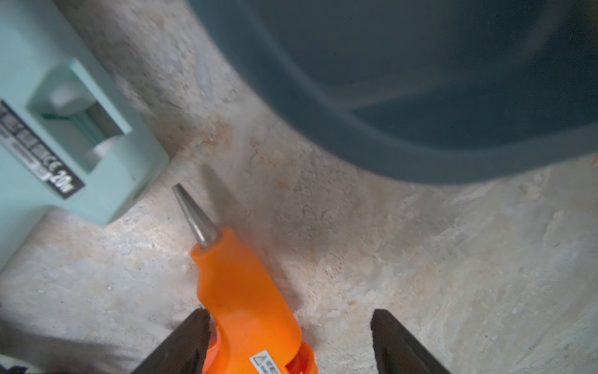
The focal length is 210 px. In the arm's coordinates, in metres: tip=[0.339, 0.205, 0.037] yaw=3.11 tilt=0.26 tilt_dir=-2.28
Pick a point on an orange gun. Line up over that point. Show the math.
Orange gun: at (245, 291)
Going straight down, the gripper lands at: (289, 311)
Offset right in the picture ~ -0.019 m
Offset up in the picture ~ 0.013 m
Picture right, in the arm's axes = (cos(yaw), sin(yaw)) = (cos(3.11), sin(3.11)) = (-1.000, 0.032)
Picture up, in the arm's axes = (-sin(yaw), cos(yaw)) = (-0.032, -1.000)
Move = offset right * picture right + offset up * picture up = -0.019 * (-1.000, 0.032) + 0.013 * (-0.032, -1.000) = (0.019, -0.014) m
Goal = tip + move = (0.339, 0.205) + (0.019, -0.014) = (0.358, 0.191) m
Distance to move = sqrt(0.019**2 + (-0.014)**2) = 0.024 m
Lined up to begin with (within 0.02 m)? 0.024 >= 0.02, so no
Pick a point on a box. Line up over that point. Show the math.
Box: at (421, 80)
Going straight down, the gripper lands at: (289, 311)
Offset right in the picture ~ 0.059 m
Offset up in the picture ~ 0.096 m
Picture right, in the arm's axes = (cos(yaw), sin(yaw)) = (cos(3.11), sin(3.11)) = (-1.000, 0.032)
Picture up, in the arm's axes = (-sin(yaw), cos(yaw)) = (-0.032, -1.000)
Move = offset right * picture right + offset up * picture up = 0.059 * (-1.000, 0.032) + 0.096 * (-0.032, -1.000) = (-0.062, -0.094) m
Goal = tip + move = (0.339, 0.205) + (-0.062, -0.094) = (0.277, 0.111) m
Distance to move = sqrt((-0.062)**2 + (-0.094)**2) = 0.113 m
Lined up to begin with (within 0.02 m)? 0.113 >= 0.02, so no
